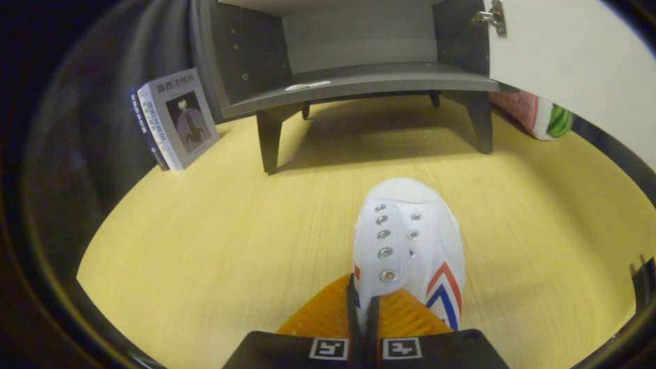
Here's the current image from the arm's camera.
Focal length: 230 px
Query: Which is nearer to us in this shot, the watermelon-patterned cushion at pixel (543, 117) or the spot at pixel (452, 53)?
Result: the watermelon-patterned cushion at pixel (543, 117)
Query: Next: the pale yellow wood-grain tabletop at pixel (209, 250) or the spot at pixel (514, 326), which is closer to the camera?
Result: the spot at pixel (514, 326)
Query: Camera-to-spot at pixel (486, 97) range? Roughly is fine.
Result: 0.20 m
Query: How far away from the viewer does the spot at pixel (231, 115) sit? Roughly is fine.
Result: 0.23 m
